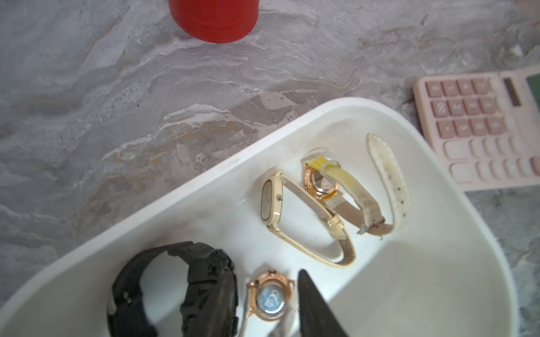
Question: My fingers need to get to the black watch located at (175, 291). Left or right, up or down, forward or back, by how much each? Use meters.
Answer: It needs 0.062 meters left, 0.040 meters down and 0.020 meters forward.

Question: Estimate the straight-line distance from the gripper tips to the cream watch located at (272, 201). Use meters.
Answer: About 0.045 meters straight-line.

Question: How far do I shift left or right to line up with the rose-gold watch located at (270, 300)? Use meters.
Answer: I'd say 0.004 meters right.

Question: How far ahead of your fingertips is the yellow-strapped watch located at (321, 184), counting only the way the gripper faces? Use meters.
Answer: 0.074 meters along the approach axis.

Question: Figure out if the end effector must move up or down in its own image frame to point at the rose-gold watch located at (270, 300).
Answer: Camera frame says down.

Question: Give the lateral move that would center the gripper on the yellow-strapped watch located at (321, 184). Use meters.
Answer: I'd say 0.047 meters right.

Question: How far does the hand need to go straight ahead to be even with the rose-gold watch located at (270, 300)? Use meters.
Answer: Approximately 0.021 meters.

